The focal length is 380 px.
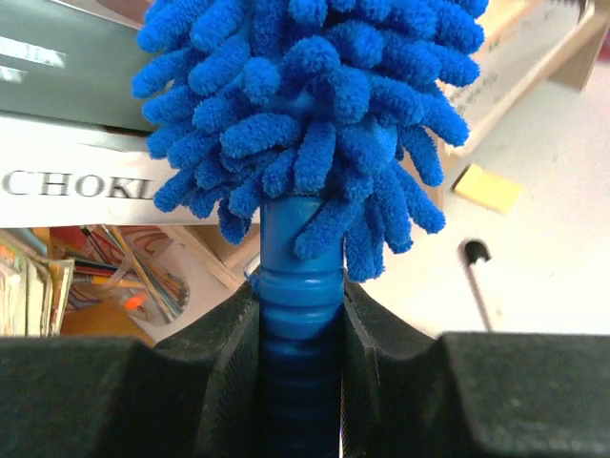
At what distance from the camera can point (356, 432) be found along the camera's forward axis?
84mm

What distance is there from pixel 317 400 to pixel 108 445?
82mm

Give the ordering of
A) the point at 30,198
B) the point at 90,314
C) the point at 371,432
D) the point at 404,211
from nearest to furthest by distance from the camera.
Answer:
the point at 371,432 → the point at 404,211 → the point at 30,198 → the point at 90,314

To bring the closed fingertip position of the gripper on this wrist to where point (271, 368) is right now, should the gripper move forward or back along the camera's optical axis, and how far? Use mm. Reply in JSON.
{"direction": "back", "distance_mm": 44}

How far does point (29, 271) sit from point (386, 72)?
33.6cm

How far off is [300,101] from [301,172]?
19mm

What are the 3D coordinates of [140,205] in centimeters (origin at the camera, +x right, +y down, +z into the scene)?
(-7.1, -1.0, 16.2)

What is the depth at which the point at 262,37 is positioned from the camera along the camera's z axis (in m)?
0.090

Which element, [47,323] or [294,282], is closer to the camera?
[294,282]

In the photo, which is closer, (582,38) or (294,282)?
(294,282)

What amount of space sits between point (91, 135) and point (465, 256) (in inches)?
18.28

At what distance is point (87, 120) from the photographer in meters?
0.133

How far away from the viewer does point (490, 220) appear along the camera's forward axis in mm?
508

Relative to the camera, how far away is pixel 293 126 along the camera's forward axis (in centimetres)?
9.1

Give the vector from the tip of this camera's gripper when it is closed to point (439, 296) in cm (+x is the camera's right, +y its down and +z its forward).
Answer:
(17.3, 6.8, 32.6)

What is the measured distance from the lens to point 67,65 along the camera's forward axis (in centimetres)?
12.0

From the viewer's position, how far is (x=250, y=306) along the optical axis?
0.330 ft

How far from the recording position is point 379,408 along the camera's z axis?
0.062m

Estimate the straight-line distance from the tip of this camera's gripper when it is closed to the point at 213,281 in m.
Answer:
0.462

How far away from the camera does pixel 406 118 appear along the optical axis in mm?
90

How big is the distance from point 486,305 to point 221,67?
1.454ft

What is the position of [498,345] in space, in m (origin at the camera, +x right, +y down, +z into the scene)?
(0.018, 0.011, 0.034)

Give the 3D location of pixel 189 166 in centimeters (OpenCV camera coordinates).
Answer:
(-3.2, -1.7, 10.3)

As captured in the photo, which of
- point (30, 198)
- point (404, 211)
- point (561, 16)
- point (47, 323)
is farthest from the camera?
point (561, 16)

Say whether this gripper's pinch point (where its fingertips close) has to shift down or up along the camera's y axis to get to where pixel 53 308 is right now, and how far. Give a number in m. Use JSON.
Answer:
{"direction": "down", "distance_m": 0.052}

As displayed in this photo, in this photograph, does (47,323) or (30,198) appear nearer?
(30,198)
